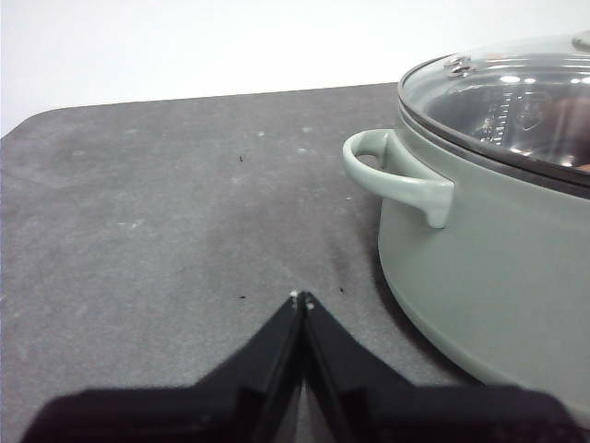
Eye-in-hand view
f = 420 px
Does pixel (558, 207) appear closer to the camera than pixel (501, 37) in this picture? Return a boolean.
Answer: true
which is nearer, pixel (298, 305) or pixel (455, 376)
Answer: pixel (298, 305)
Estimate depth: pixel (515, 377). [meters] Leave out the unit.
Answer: 0.197
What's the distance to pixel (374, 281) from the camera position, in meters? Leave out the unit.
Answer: 0.318
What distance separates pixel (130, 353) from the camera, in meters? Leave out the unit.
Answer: 0.268
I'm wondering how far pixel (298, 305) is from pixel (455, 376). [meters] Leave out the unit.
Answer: 0.171
